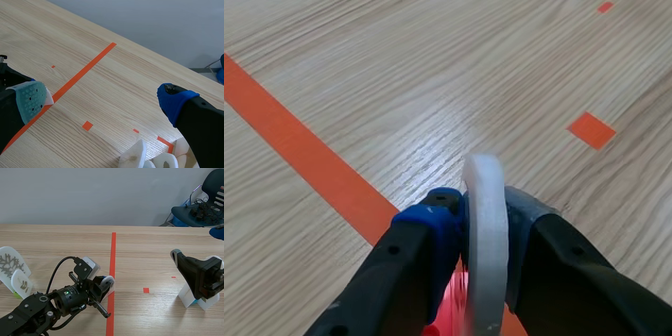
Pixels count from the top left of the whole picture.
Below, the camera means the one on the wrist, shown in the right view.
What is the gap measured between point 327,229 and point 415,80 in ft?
0.331

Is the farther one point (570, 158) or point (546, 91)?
point (546, 91)

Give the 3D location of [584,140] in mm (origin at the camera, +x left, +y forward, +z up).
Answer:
(-70, 215, 14)

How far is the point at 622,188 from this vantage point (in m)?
0.199

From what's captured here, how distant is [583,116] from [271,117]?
0.537 ft

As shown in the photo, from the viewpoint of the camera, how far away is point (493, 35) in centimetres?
26.4

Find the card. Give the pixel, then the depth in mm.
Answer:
[483,276], 113 mm

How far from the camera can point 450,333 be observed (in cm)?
16.5

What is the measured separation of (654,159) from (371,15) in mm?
188

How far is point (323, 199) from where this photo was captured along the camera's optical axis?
18.7cm

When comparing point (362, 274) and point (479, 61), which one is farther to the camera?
point (479, 61)

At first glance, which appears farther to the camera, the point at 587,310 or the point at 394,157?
the point at 394,157

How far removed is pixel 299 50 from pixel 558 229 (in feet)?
0.637

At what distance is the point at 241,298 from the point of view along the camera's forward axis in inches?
6.26

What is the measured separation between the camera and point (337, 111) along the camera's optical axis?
219 millimetres

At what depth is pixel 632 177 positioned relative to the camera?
0.203m

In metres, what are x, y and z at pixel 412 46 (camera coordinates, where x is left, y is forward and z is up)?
(0.021, 0.254, 0.073)

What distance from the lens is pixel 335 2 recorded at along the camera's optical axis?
0.277 metres
